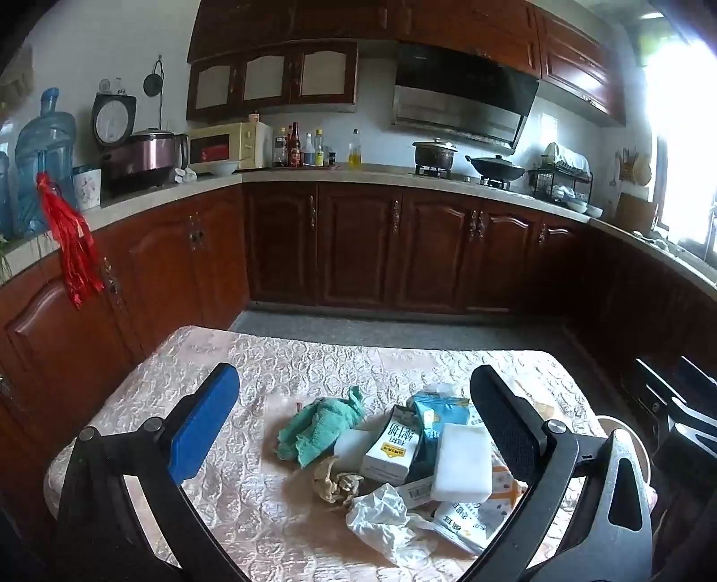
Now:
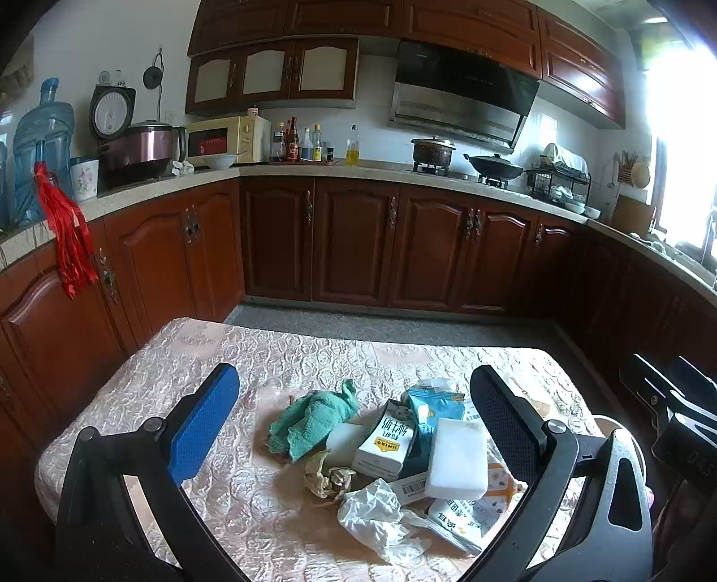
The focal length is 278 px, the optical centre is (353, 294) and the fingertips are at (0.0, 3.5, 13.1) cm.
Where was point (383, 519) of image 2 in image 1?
[390, 523]
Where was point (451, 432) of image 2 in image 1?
[456, 436]
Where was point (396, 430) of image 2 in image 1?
[402, 436]
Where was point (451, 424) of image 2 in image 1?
[456, 428]
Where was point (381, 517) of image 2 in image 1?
[388, 520]
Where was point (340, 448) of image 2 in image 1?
[348, 454]
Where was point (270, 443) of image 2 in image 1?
[279, 450]
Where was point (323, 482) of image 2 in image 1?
[331, 488]
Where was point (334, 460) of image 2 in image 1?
[342, 465]
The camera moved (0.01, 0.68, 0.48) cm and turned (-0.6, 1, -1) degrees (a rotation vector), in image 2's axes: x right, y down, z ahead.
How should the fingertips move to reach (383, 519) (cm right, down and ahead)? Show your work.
Same point in image 1: (390, 523)
Lens distortion: too large to triangulate
Depth: about 18.2 cm
Right of the camera: about 2.6 cm
Down from the camera: about 19.7 cm
Offset = (right, down, depth) - fingertips = (2.6, 19.7, 18.2) - (0.0, 3.5, 13.1) = (2.6, 16.2, 5.1) cm
Between the fingers? no
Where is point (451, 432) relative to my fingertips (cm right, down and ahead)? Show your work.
Same point in image 1: (456, 436)
Lens distortion: too large to triangulate
Depth: about 24.9 cm
Right of the camera: about 10.1 cm
Down from the camera: about 14.3 cm
Offset = (right, down, depth) - fingertips = (10.1, 14.3, 24.9) - (0.0, 3.5, 13.1) = (10.1, 10.8, 11.8) cm
Between the fingers? no
